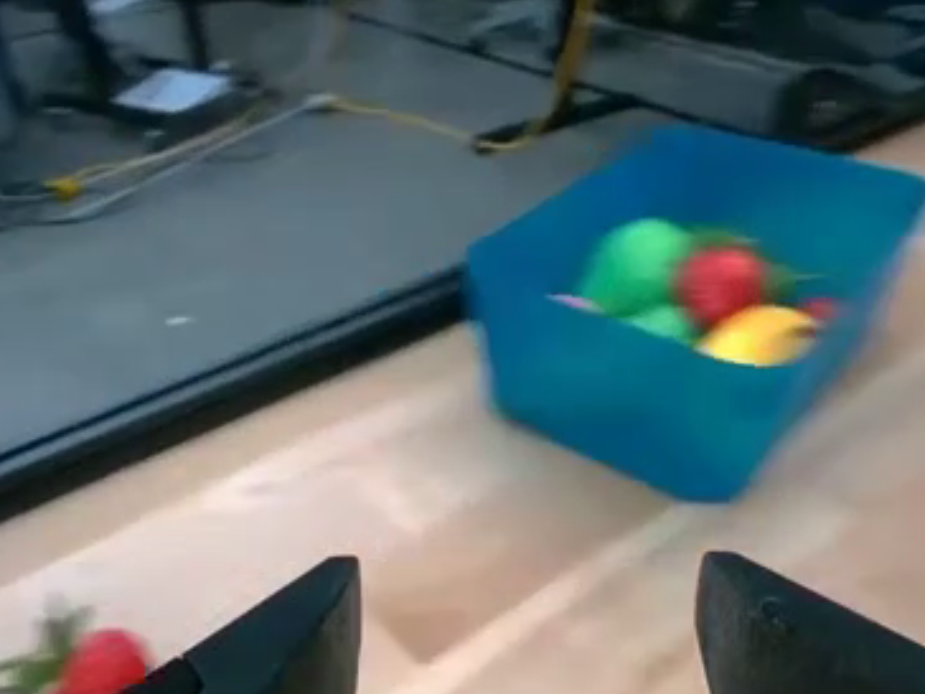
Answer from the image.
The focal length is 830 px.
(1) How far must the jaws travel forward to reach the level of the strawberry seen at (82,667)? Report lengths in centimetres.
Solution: 8.5
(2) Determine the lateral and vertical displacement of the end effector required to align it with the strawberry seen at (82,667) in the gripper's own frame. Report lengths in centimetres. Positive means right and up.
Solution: [-10.3, -6.9]
